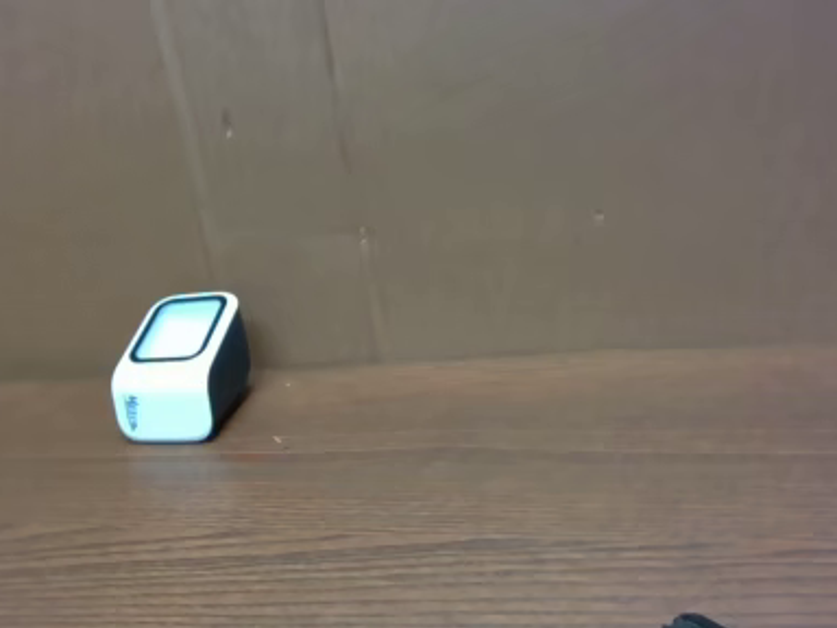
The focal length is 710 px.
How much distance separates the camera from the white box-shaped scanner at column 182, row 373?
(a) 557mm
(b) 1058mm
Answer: a
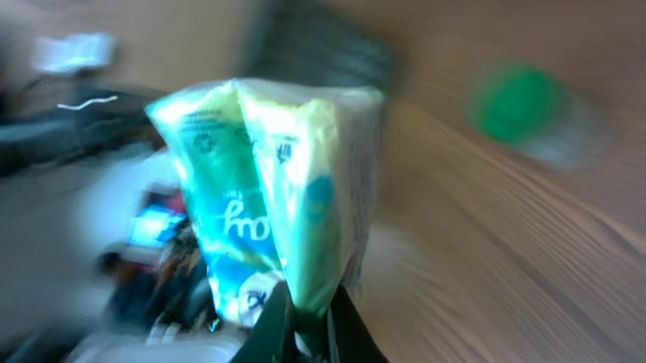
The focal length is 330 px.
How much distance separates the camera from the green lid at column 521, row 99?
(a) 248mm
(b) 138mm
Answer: a
